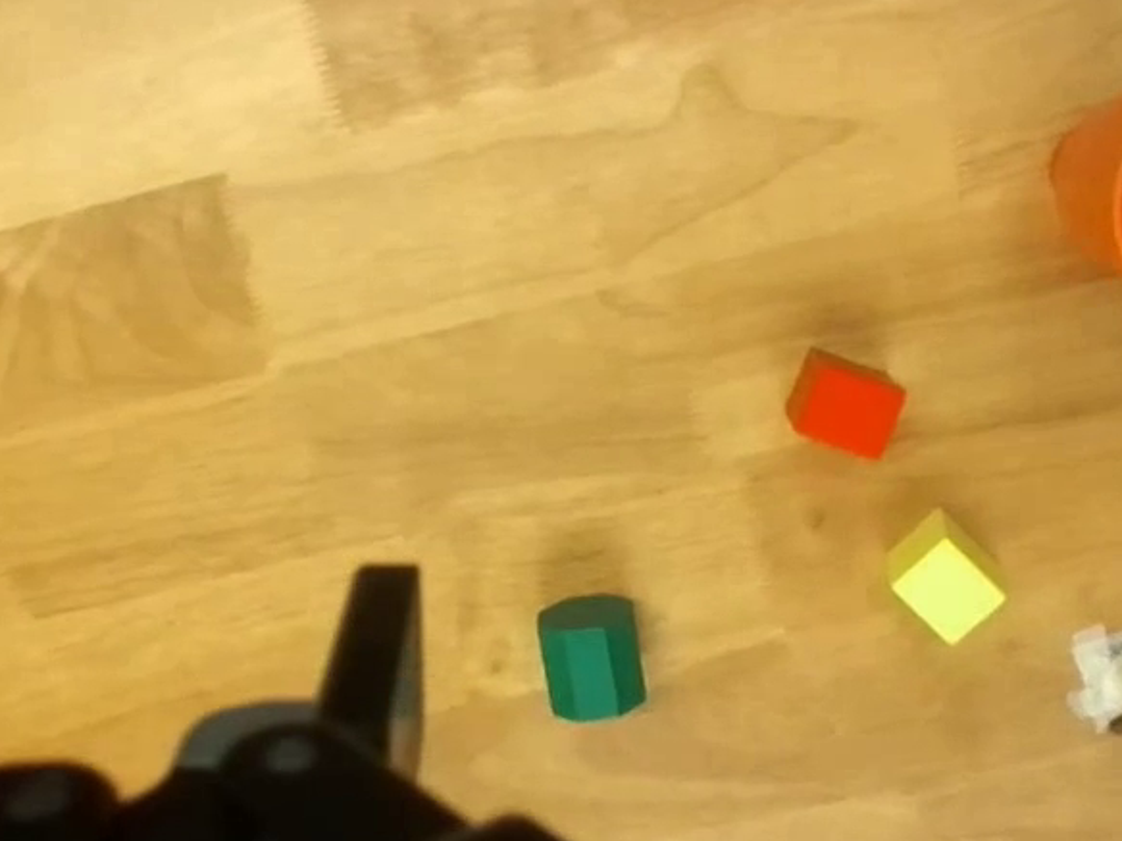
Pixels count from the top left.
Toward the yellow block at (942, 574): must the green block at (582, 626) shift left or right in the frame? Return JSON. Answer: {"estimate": "right"}
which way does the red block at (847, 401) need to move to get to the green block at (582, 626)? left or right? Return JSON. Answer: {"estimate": "left"}
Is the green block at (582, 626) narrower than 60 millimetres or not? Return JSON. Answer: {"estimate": true}
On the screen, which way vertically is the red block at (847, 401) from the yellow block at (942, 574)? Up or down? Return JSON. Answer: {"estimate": "up"}
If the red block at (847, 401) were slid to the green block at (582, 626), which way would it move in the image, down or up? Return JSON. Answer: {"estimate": "down"}
